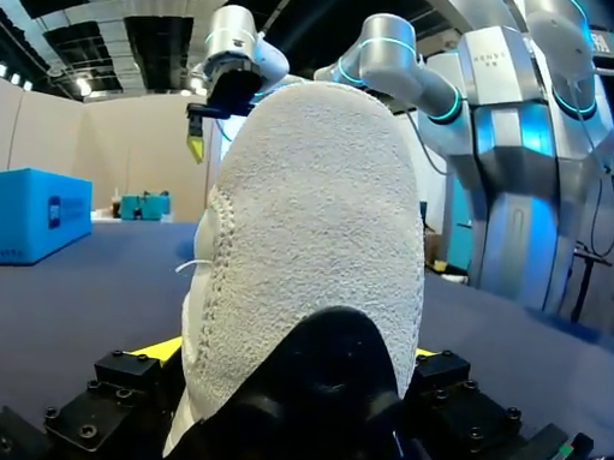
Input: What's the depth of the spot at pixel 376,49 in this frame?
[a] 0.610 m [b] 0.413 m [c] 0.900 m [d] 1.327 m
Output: [b] 0.413 m
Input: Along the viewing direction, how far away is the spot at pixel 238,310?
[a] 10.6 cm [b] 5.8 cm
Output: [b] 5.8 cm
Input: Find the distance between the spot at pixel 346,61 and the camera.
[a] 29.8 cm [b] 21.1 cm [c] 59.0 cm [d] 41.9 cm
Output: [c] 59.0 cm
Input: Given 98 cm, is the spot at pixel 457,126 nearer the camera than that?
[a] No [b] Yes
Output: [b] Yes
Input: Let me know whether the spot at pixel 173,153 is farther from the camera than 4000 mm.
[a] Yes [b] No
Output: [b] No
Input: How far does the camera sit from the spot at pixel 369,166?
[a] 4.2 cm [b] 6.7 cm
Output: [b] 6.7 cm
